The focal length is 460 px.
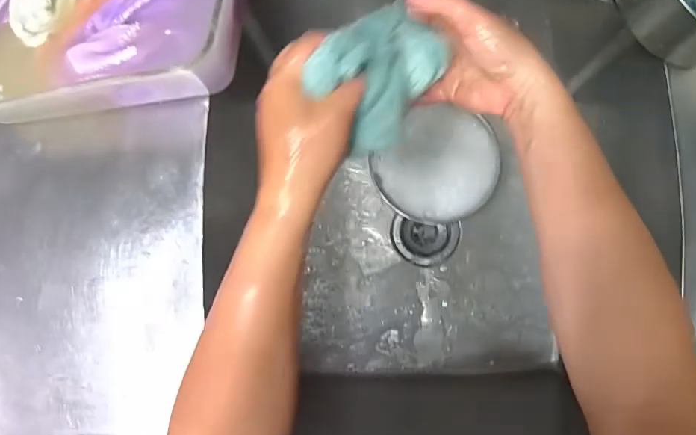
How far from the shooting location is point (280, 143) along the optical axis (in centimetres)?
30.9

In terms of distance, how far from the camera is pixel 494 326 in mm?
741

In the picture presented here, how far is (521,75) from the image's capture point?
304 millimetres

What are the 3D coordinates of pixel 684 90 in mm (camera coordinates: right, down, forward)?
(387, -163, 419)

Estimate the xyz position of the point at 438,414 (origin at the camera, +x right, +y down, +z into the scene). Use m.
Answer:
(0.142, 0.317, 0.681)

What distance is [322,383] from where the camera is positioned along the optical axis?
742 millimetres

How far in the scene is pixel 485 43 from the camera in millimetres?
304

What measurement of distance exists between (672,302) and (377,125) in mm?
238

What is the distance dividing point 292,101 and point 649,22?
0.410 meters

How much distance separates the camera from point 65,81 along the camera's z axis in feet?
1.265

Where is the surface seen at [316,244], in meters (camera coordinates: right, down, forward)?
(-0.052, 0.044, 0.774)

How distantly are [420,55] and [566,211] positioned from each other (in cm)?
15.6

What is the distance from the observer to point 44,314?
44.8cm

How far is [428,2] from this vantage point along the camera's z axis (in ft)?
1.018

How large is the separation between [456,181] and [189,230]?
39.5 centimetres

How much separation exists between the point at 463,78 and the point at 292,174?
0.535ft

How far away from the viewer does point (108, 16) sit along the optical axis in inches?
15.02
